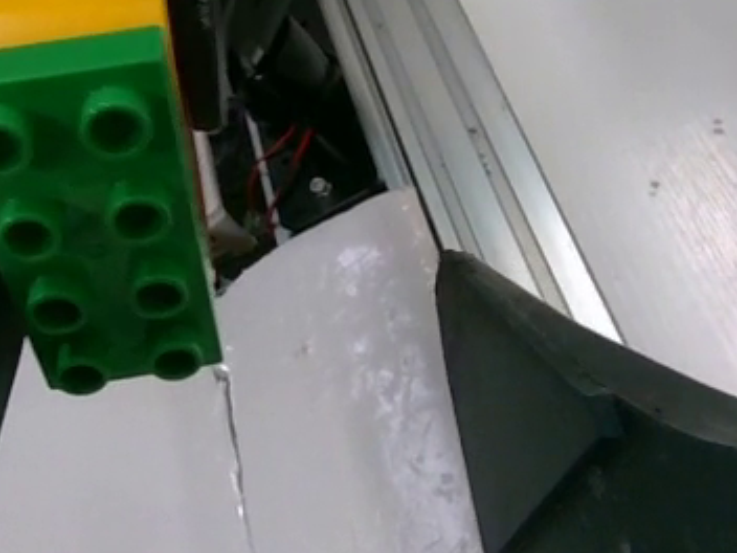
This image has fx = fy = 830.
Tell me if the fingertips are on the left or right side of the green lego at 68,139 as seen in the image. Right
Does going left move the gripper away from the large yellow lego at 124,1? No
In the camera image, is the large yellow lego at 124,1 up or down from the green lego at 68,139? Up
